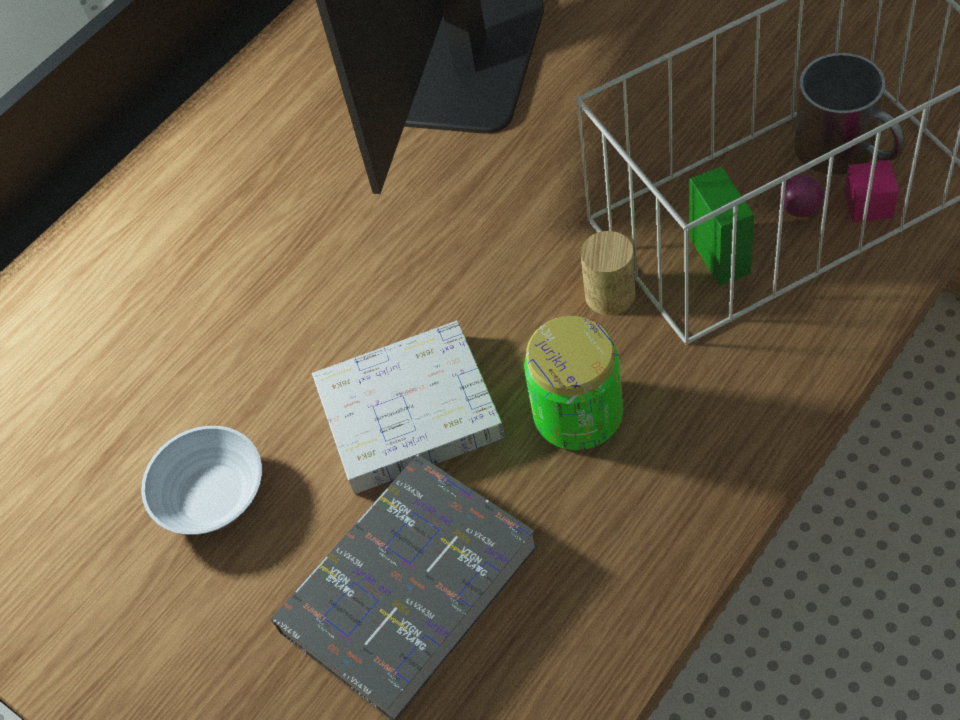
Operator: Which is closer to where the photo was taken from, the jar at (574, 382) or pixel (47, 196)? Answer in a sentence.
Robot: The closer one is the jar at (574, 382).
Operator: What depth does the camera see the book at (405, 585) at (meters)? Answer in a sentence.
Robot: I'd say 1.16 m.
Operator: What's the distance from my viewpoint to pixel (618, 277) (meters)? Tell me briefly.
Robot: Approximately 1.28 m.
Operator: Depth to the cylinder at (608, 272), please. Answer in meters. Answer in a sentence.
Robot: The depth is 1.27 m.
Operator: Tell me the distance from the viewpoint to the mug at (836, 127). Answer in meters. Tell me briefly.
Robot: Maybe 1.33 m.
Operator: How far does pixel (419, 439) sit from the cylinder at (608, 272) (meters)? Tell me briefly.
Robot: approx 0.24 m
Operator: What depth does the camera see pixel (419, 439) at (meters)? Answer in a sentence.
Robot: I'd estimate 1.24 m.
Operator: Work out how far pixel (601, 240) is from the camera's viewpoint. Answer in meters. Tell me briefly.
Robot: 1.29 m or so.
